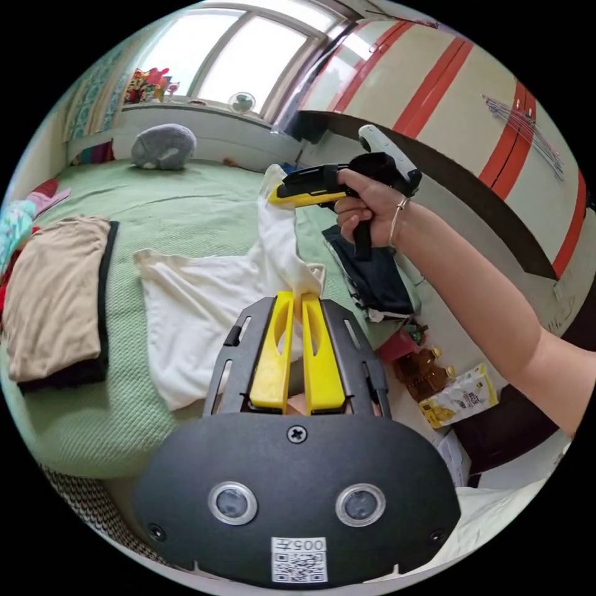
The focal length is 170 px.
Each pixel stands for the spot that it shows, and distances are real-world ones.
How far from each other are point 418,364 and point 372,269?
3.349 feet

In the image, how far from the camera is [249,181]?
1065 millimetres

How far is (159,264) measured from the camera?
0.339 metres

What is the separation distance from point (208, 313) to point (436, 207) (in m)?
1.492

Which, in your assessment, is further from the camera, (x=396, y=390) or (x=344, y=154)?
(x=344, y=154)

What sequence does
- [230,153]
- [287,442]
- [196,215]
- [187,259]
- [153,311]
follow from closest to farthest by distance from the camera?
[287,442] → [153,311] → [187,259] → [196,215] → [230,153]

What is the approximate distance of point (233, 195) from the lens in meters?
0.789

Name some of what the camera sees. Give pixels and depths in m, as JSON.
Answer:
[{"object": "white short sleeve", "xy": [198, 298], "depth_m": 0.342}]

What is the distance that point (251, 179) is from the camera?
1.123m

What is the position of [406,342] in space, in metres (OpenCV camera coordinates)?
(0.703, 0.268, 1.021)

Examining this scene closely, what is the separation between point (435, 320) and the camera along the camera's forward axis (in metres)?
1.075

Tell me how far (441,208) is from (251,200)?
4.195 ft

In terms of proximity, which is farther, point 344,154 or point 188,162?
point 344,154

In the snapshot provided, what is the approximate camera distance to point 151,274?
0.312m

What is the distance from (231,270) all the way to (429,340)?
1.422 metres

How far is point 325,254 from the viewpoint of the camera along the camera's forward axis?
0.694 metres

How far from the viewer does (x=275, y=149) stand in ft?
4.700

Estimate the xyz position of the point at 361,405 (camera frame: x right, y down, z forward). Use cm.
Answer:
(2.4, 4.2, 6.0)
